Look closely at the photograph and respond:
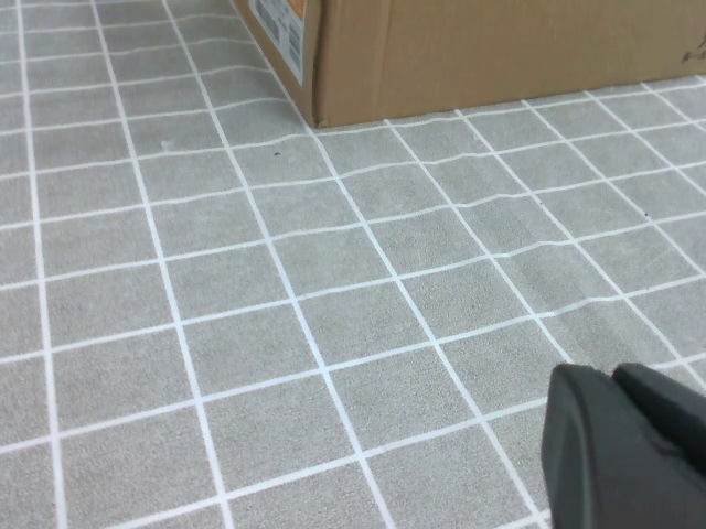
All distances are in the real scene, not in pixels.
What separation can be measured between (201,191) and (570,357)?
0.189m

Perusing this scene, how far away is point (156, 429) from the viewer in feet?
0.770

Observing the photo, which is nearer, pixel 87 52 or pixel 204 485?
pixel 204 485

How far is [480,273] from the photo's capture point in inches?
12.03

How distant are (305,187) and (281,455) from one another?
0.153 m

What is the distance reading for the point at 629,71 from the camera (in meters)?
0.441

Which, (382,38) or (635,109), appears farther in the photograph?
(635,109)

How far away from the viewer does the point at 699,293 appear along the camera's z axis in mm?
309

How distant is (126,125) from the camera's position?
0.365 meters

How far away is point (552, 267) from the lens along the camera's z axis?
31.3 cm

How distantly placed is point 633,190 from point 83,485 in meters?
0.303

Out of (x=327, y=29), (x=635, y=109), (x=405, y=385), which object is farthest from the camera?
(x=635, y=109)

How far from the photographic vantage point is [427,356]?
0.268 meters

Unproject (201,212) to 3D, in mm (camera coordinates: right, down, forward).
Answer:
(-70, -32, 320)

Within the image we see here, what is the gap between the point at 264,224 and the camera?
12.48 inches

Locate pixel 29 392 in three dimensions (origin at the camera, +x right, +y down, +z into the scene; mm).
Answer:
(-114, 41, 241)

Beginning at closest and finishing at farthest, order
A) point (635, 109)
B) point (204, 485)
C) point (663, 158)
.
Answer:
point (204, 485) < point (663, 158) < point (635, 109)

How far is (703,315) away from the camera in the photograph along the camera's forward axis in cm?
29.9

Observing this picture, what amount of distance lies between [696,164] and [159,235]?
0.987ft

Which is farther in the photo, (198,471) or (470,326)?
(470,326)

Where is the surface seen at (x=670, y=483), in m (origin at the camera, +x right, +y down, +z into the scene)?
(0.037, 0.024, 0.079)

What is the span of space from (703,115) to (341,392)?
326mm

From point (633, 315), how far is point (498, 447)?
0.328 feet
